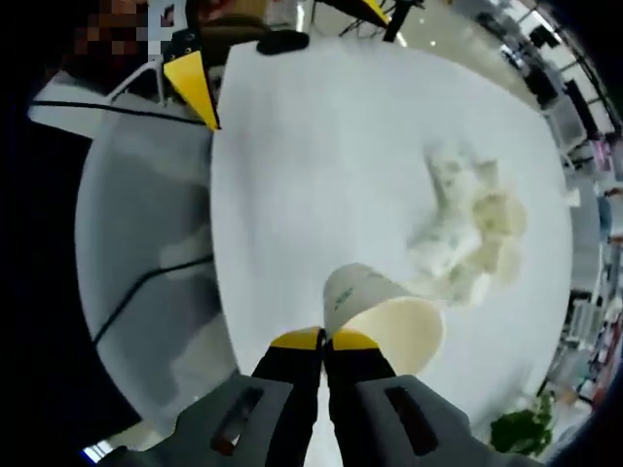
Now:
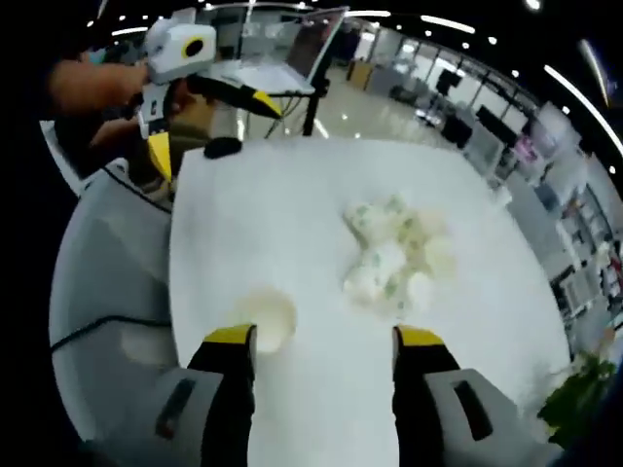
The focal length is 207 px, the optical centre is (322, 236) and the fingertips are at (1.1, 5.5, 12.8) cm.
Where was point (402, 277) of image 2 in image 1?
[471, 269]
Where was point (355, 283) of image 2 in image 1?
[423, 255]
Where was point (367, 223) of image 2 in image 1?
[455, 185]
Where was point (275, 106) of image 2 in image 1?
[378, 9]
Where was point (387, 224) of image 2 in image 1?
[474, 192]
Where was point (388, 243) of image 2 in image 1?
[469, 222]
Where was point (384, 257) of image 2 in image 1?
[462, 241]
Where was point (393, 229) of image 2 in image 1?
[476, 197]
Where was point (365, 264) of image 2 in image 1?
[440, 238]
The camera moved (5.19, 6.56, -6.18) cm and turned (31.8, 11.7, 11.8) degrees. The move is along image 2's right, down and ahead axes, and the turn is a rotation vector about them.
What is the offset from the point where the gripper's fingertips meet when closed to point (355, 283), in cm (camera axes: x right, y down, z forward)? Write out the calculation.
Match in image 1: (423, 255)
Lens distortion: small
With the camera's turn undone = (423, 255) rotated by (-31.8, -11.7, -11.8) degrees = (403, 361)
Parallax in y = 361 - 283 = 78 px
Pixels from centre = 361 - 236 = 125 px
Depth = (focal length * move down - pixels from centre * move ahead) / parallax = (207 * 6.56 - 125 * (-6.18)) / 78 = (1357.92 - (-772.5)) / 78 = 2130.42 / 78 = 27.3 cm
Right of the camera ~ 4.6 cm
Down from the camera ~ 6.4 cm
From the fingertips = (right, down, depth) - fingertips = (4.6, 6.4, 27.3) - (1.1, 5.5, 12.8) = (3.5, 0.9, 14.5) cm
Between the fingers? no
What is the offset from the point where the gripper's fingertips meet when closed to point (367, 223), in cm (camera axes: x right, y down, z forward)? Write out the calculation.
Match in image 1: (455, 185)
Lens distortion: too large to triangulate
Estimated depth ~ 33.7 cm
Right of the camera ~ 7.5 cm
Down from the camera ~ -2.2 cm
From the fingertips = (right, down, depth) - fingertips = (7.5, -2.2, 33.7) - (1.1, 5.5, 12.8) = (6.4, -7.7, 20.9) cm
Between the fingers? no
